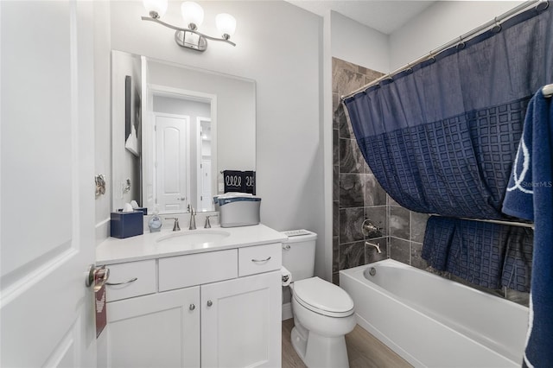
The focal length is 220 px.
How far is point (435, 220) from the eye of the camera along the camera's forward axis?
5.87 ft

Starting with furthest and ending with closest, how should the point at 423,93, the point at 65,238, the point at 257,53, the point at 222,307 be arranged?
the point at 257,53 > the point at 423,93 > the point at 222,307 > the point at 65,238

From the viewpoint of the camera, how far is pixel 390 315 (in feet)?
5.16

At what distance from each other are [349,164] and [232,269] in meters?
1.46

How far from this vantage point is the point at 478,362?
1158mm

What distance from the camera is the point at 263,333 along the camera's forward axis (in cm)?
125

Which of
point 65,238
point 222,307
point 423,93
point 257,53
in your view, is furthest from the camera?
point 257,53

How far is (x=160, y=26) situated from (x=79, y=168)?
4.49ft

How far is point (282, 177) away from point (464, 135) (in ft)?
4.04

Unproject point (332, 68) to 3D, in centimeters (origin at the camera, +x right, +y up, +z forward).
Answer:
(50, 104, 201)

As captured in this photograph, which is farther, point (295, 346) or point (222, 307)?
point (295, 346)

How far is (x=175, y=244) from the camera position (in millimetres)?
1290

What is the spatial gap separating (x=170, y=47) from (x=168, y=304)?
158 cm

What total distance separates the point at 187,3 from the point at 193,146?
91 cm

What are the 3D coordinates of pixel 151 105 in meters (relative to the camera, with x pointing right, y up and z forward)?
(-0.83, 0.52, 1.47)

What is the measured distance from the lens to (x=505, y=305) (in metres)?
1.42

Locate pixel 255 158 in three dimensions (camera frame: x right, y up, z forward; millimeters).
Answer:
(-170, 205, 1782)

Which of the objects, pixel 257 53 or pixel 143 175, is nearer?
pixel 143 175

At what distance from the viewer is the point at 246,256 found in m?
1.20

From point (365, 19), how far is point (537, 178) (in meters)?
2.15

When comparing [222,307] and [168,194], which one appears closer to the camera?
[222,307]

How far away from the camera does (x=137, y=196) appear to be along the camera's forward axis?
1437 mm

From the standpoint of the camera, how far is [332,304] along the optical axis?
1.37 m
